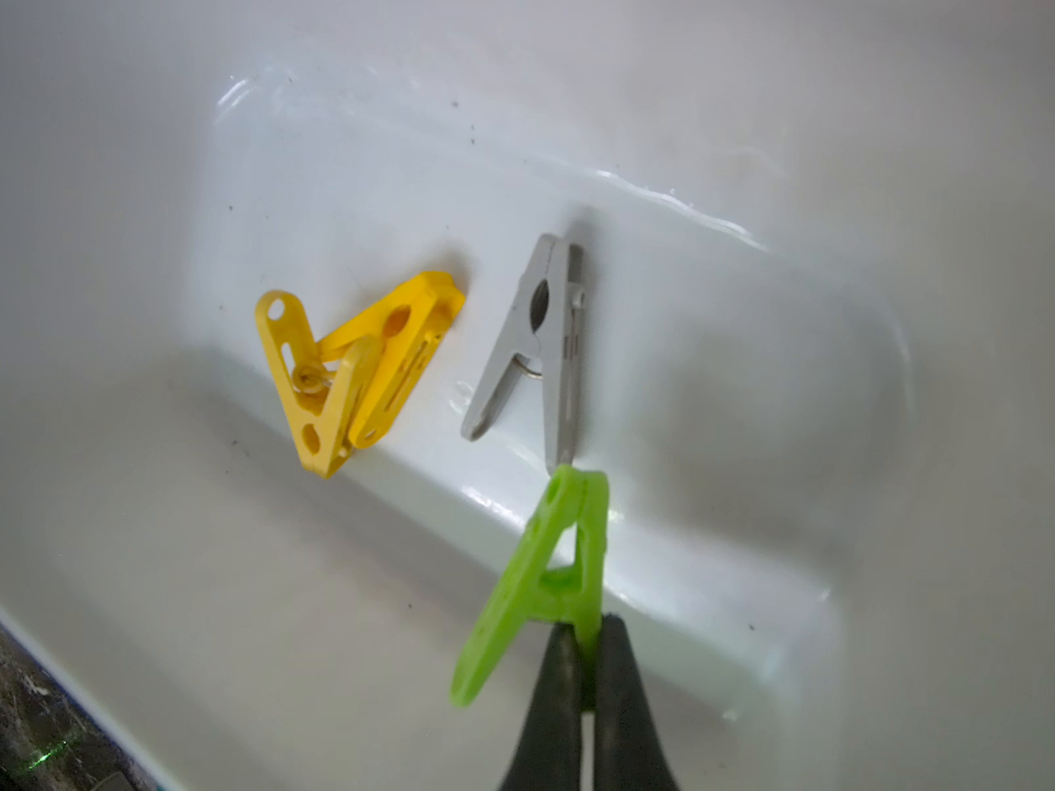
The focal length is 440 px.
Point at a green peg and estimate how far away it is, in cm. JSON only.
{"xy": [543, 594], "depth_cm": 8.2}
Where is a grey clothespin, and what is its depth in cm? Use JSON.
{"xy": [543, 320], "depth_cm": 10.5}
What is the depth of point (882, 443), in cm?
9.3
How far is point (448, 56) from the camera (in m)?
0.11
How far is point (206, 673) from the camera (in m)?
0.11
